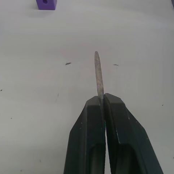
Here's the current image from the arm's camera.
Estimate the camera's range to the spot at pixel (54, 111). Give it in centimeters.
I'd estimate 14.4 centimeters.
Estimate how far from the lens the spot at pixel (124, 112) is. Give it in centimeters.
About 7.1 centimeters.
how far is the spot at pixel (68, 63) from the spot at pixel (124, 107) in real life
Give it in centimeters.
Just about 11.6 centimeters.
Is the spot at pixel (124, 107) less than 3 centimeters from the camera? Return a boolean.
false
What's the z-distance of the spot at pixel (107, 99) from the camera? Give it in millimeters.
About 84 millimeters from the camera.
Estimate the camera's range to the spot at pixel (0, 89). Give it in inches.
Close to 6.3 inches.
